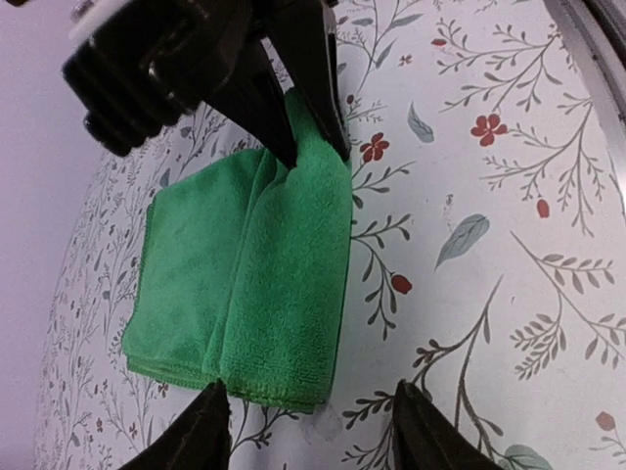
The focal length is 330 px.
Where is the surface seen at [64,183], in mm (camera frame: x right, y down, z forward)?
(-462, -88, 505)

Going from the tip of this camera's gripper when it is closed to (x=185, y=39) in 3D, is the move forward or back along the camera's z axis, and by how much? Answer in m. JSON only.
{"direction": "back", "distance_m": 0.047}

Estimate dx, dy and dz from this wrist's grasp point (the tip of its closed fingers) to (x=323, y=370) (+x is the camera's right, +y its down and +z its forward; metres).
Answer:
(0.005, 0.003, 0.029)

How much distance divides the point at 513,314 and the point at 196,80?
0.127 metres

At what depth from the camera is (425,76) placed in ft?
0.574

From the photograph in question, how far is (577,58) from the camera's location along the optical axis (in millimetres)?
120

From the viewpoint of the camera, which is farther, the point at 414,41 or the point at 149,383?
the point at 149,383

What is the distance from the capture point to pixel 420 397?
0.079 m

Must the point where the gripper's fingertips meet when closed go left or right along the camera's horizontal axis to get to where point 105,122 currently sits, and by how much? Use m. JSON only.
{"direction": "left", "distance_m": 0.040}

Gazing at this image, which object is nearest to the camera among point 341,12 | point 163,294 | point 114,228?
point 163,294

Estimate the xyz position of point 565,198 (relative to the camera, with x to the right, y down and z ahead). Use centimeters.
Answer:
(10.5, -1.3, 10.9)

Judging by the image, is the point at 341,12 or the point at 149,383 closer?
the point at 149,383

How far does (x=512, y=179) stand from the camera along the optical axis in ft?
0.416

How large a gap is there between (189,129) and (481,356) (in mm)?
338

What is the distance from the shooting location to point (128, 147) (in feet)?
0.199

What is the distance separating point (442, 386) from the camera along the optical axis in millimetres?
114

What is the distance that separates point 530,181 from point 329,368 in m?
0.116

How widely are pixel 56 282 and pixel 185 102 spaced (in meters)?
0.622

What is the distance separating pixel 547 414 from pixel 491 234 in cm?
7.6

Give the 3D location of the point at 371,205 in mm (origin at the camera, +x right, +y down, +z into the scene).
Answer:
(31, -13, 166)

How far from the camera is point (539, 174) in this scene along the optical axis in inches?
4.71

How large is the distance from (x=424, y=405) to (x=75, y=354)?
42.8 centimetres

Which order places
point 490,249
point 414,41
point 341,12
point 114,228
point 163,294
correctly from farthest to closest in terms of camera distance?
point 114,228, point 341,12, point 163,294, point 414,41, point 490,249

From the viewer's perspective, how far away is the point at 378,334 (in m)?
0.139

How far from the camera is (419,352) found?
12.5cm

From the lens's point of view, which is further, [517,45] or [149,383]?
[149,383]

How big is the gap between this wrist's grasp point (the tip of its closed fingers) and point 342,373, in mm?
50
